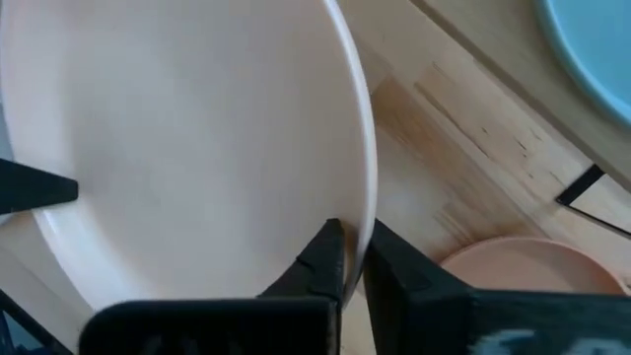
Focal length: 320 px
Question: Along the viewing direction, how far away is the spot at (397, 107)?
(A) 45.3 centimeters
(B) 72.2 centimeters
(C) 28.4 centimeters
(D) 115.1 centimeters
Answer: (C)

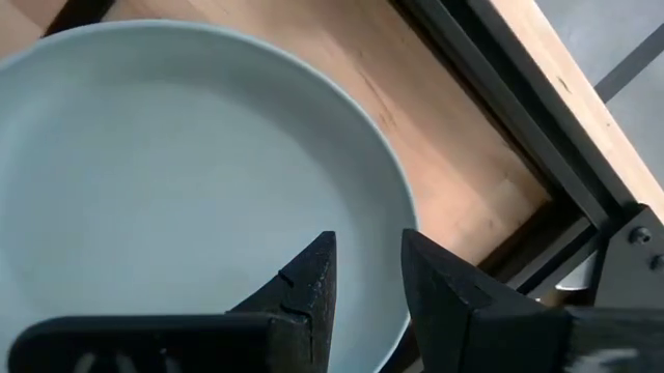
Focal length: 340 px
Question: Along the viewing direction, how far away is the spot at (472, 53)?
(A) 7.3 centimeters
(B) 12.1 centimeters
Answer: (B)

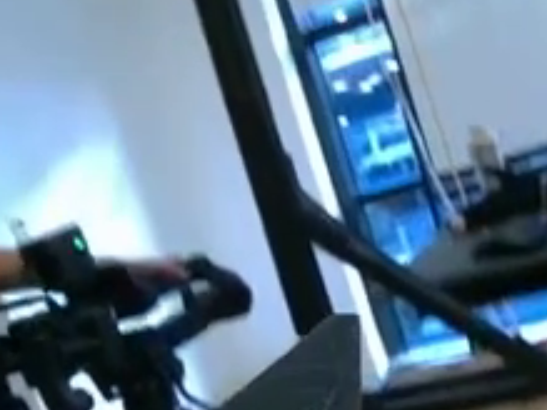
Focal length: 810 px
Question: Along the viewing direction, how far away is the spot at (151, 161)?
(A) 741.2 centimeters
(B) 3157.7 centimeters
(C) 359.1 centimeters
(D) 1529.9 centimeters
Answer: (C)

